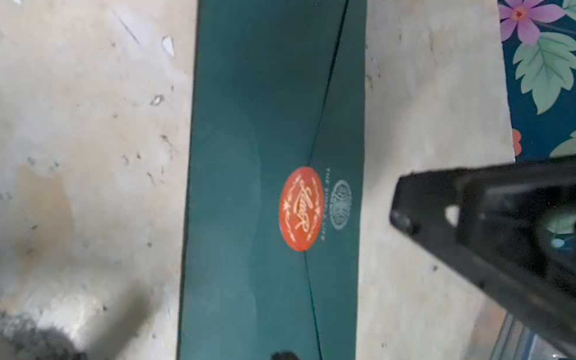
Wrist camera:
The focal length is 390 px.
Of point [212, 64] and point [121, 145], the one sitting further away is point [212, 64].
Of the pair point [37, 350] and point [237, 219], the one farther out is point [237, 219].
Measured from the camera, point [244, 53] is 12.6 cm away.
The segment joining point [121, 145] and point [37, 350] has a length of 4.7 cm.
Between point [239, 286] and point [24, 174], the one that lies farther from the camera is point [239, 286].
The segment joining point [237, 219] and point [239, 286] has a length of 2.0 cm.
